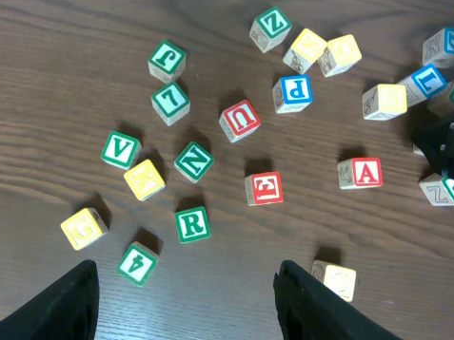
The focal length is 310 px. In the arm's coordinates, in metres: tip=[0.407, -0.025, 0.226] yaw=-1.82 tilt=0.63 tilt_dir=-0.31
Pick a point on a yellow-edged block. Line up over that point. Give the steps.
Yellow-edged block: at (143, 179)
Spot straight below the gripper: (173, 238)
Error right in the picture ≈ -0.030 m
Error up in the picture ≈ 0.058 m
Picture right, in the arm's axes = (cos(yaw), sin(yaw)) = (cos(-1.82), sin(-1.82)) = (-0.247, -0.969)
Picture up, in the arm's axes = (-sin(yaw), cos(yaw)) = (0.969, -0.247)
Move = error right × picture right + error up × picture up = -0.030 × (-0.247, -0.969) + 0.058 × (0.969, -0.247) = (0.064, 0.015) m
Goal = tip + move = (0.407, -0.025) + (0.064, 0.015) = (0.471, -0.010) m
Length of the move = √(0.064² + 0.015²) = 0.066 m
Already lined up (within 0.02 m)? 0.066 ≥ 0.02, so no
